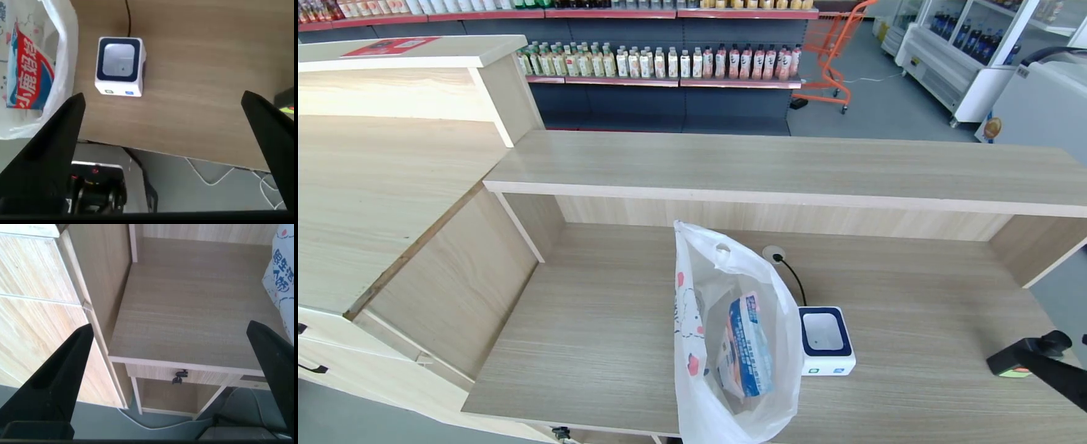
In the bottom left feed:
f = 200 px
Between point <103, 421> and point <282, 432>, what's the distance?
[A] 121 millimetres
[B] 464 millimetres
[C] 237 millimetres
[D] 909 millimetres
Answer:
[D]
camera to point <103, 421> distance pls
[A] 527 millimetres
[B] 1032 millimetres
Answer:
[B]
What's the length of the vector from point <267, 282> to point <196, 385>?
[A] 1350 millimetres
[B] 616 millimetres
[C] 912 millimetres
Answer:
[B]
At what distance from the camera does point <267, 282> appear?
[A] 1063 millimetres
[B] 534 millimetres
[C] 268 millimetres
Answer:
[B]
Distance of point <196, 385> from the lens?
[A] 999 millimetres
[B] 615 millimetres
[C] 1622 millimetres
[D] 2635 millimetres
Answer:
[A]
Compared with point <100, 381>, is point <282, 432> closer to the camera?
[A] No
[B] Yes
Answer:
[A]
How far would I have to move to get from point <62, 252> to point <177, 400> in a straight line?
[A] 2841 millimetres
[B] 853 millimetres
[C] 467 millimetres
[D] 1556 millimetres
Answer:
[B]
